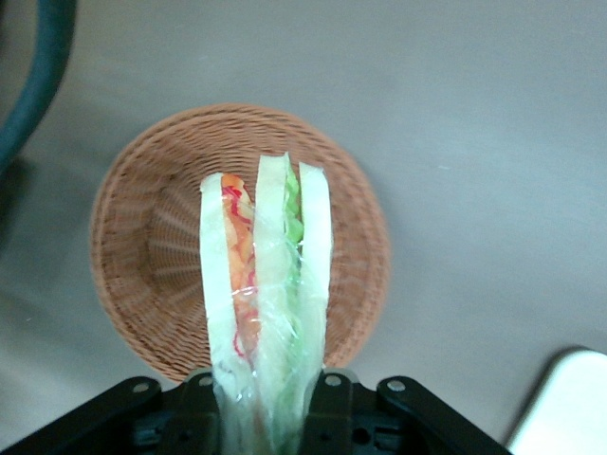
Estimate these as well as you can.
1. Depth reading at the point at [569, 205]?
14.2 inches
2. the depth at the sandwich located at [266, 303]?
5.0 inches
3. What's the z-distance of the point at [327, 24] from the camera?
13.9 inches
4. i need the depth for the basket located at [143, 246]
15.6 inches
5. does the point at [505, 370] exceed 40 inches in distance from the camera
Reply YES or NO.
NO
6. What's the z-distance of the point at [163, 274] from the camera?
15.9 inches
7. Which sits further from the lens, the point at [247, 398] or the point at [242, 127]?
the point at [242, 127]
